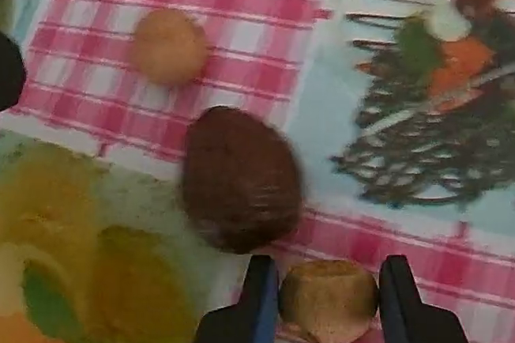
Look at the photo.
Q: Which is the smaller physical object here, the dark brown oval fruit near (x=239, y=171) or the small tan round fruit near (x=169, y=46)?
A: The small tan round fruit.
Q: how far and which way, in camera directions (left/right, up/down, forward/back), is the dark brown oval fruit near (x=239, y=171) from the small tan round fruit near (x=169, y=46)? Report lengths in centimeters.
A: 2.6 centimeters to the right, 3.8 centimeters down, 1.9 centimeters back.
